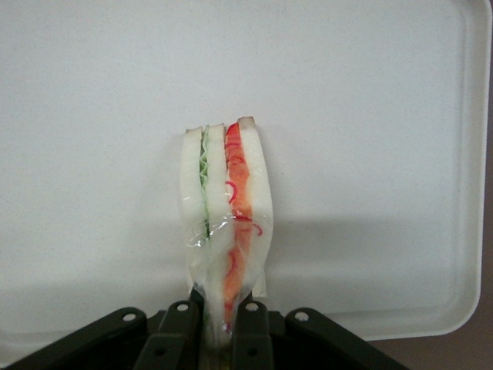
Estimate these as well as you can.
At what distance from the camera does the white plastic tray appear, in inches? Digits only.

9

